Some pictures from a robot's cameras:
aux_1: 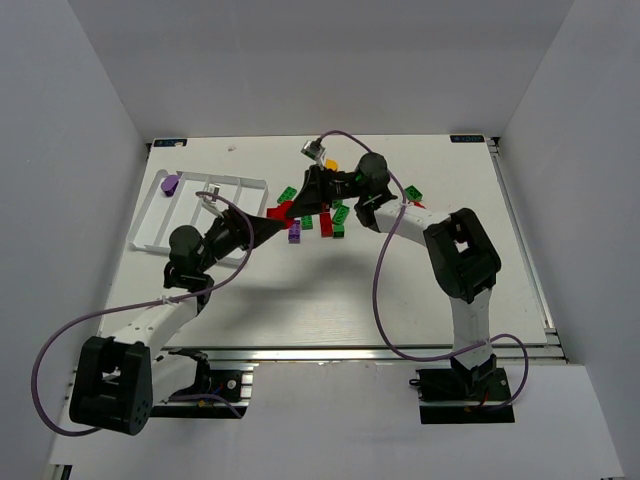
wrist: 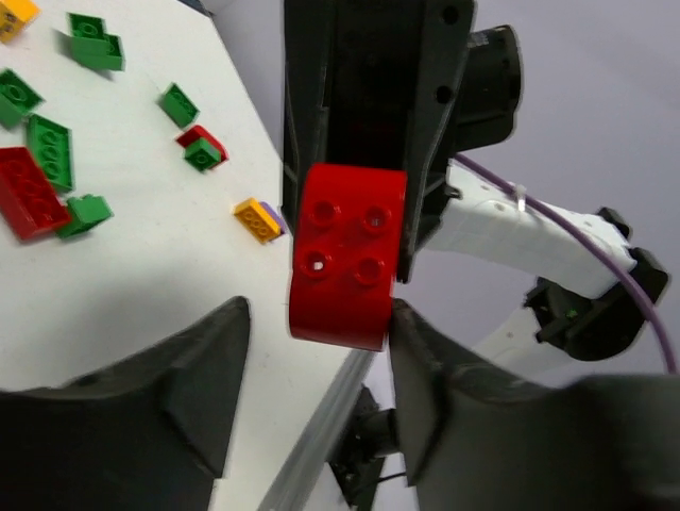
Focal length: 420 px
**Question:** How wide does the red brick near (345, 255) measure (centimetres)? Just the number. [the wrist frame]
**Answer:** 3.3

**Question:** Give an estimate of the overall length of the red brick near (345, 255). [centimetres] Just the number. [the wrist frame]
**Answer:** 5.9

